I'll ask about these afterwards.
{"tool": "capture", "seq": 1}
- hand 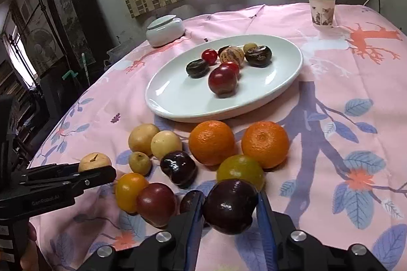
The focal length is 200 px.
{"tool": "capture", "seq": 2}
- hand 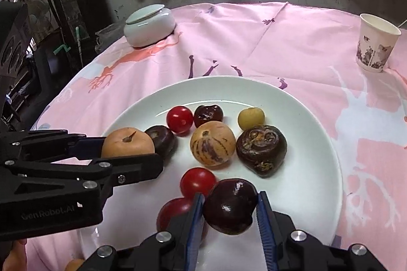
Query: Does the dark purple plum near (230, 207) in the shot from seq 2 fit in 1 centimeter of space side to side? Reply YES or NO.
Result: NO
